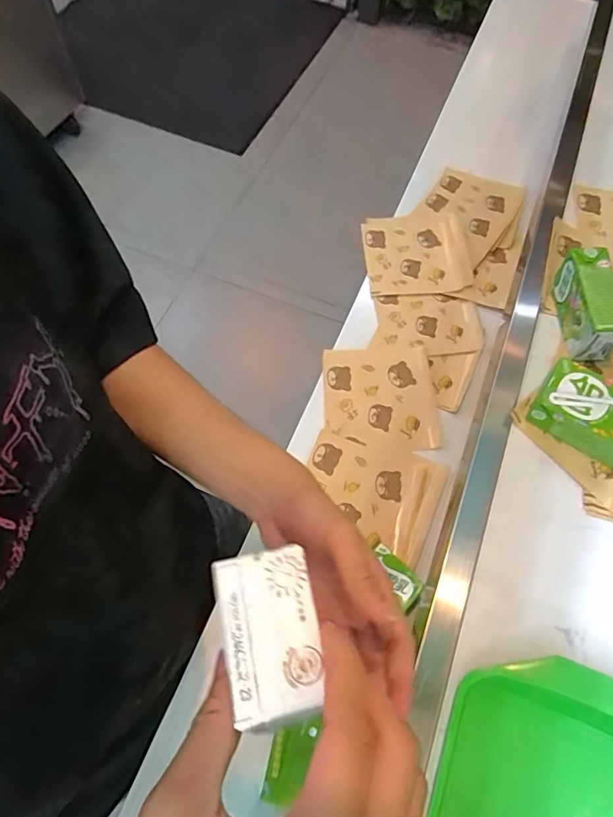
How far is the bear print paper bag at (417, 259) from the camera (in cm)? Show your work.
Endpoints: (364, 256), (470, 256)
Actual size ≈ 16.3 cm
Apparent size = 470 − 364 = 106 px
Focal length ≈ 500 px
Distance = focal length × actual size / apparent size = 500 × 16.3 / 106 = 76.9 cm
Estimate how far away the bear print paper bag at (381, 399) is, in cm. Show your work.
Endpoints: (323, 399), (435, 399)
Actual size ≈ 14.6 cm
Apparent size = 435 − 323 = 112 px
Distance = focal length × actual size / apparent size = 500 × 14.6 / 112 = 65.2 cm
